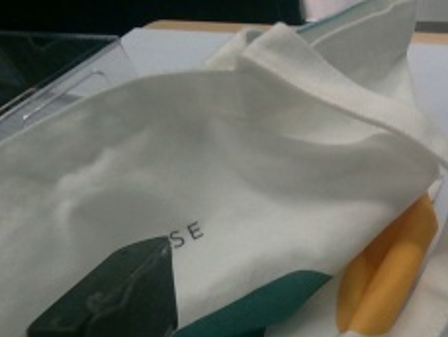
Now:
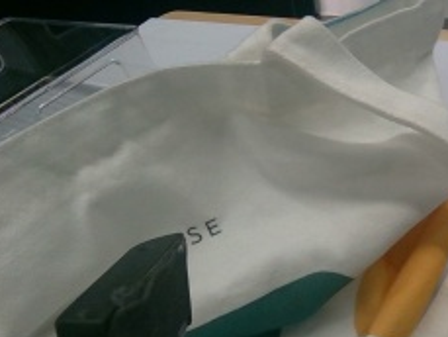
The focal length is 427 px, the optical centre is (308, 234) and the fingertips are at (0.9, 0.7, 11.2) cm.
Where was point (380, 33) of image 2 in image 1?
[352, 37]
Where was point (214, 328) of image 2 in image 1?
[198, 329]
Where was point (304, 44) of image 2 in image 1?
[276, 49]
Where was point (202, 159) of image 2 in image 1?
[181, 164]
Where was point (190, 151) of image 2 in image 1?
[170, 157]
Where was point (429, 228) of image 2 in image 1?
[405, 224]
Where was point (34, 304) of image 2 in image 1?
[18, 311]
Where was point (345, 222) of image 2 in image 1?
[323, 221]
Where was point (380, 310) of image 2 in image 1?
[359, 306]
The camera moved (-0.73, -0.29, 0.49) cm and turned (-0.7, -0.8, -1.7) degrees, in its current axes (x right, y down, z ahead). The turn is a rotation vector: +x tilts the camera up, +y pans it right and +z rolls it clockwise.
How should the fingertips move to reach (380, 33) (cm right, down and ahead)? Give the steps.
In image 1: (352, 37)
Lens distortion: small
Corrected for the turn = (352, 37) rotated by (0.7, 0.8, 1.7) degrees = (364, 32)
Shift in x = 364 − 380 = -16 px
Pixels from centre = 364 − 308 = 56 px
Depth = (focal length × move right − pixels from centre × move ahead) / shift = (427 × (-0.73) − 56 × 0.49) / (-16) = (-311.71 − 27.44) / (-16) = -339.15 / (-16) = 21.2 cm
Right of the camera = (x − centre x) × depth / focal length = (380 − 308) × 21.2 / 427 = 3.6 cm
Down from the camera = (y − centre y) × depth / focal length = (33 − 234) × 21.2 / 427 = -10.0 cm
From the fingertips = (right, down, depth) − fingertips = (3.6, -10.0, 21.2) − (0.9, 0.7, 11.2) = (2.7, -10.7, 10.0) cm
Is that point where the fingertips would close? no
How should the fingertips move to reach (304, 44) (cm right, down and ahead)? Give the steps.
In image 1: (276, 49)
Lens distortion: small
Corrected for the turn = (276, 49) rotated by (0.7, 0.8, 1.7) degrees = (287, 42)
Shift in x = 287 − 304 = -17 px
Pixels from centre = 287 − 308 = -21 px
Depth = (focal length × move right − pixels from centre × move ahead) / shift = (427 × (-0.73) − (-21) × 0.49) / (-17) = (-311.71 − (-10.29)) / (-17) = -301.42 / (-17) = 17.7 cm
Right of the camera = (x − centre x) × depth / focal length = (304 − 308) × 17.7 / 427 = -0.2 cm
Down from the camera = (y − centre y) × depth / focal length = (44 − 234) × 17.7 / 427 = -7.9 cm
From the fingertips = (right, down, depth) − fingertips = (-0.2, -7.9, 17.7) − (0.9, 0.7, 11.2) = (-1.1, -8.6, 6.5) cm
Is that point where the fingertips would close? no
